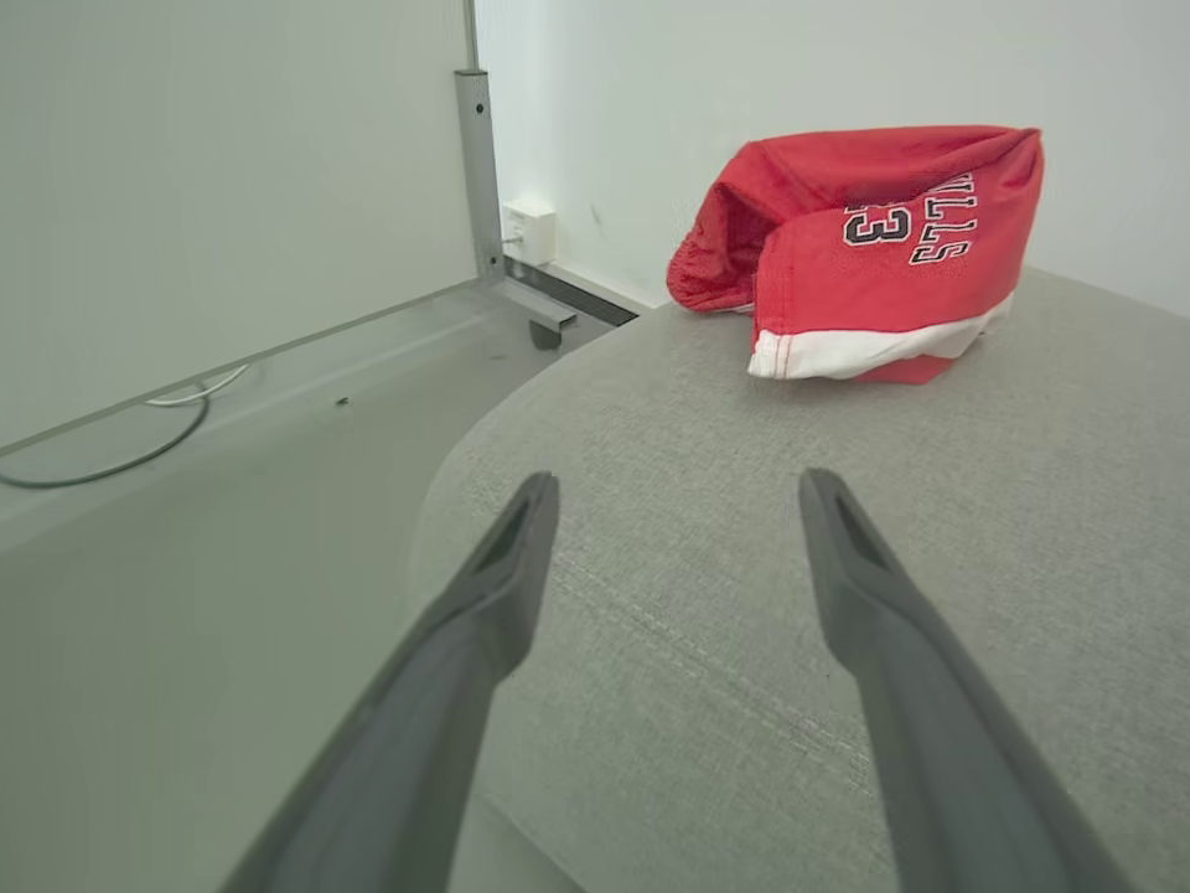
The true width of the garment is 180 mm.
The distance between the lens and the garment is 292 mm.
